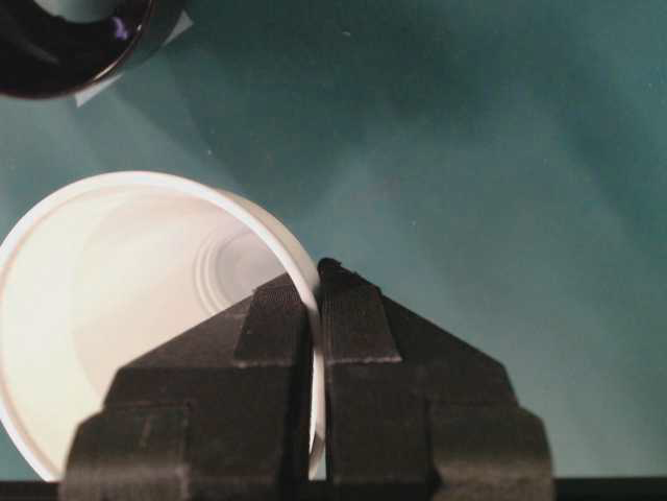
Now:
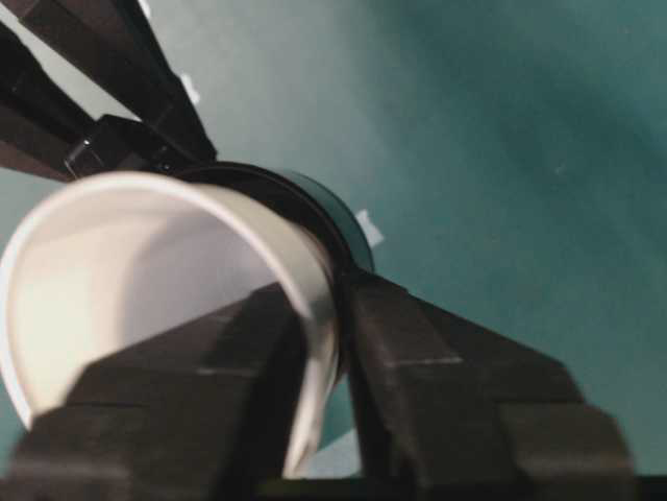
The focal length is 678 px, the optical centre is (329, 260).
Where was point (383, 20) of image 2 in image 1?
out of view
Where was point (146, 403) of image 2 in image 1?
on the gripper
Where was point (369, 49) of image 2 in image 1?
out of view
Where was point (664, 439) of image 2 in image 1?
[533, 300]
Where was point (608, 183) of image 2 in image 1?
out of view
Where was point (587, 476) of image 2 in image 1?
on the gripper
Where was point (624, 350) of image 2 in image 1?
[497, 188]
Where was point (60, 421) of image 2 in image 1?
on the gripper
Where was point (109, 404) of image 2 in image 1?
on the gripper
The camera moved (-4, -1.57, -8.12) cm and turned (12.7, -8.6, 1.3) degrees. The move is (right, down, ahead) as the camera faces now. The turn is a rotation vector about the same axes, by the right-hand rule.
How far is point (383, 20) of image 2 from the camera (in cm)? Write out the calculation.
In image 1: out of view, so can't triangulate
Depth by eye: about 34.4 cm
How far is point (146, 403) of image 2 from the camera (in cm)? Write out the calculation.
In image 1: it moves with the camera, so can't triangulate
Depth by eye: about 8.7 cm
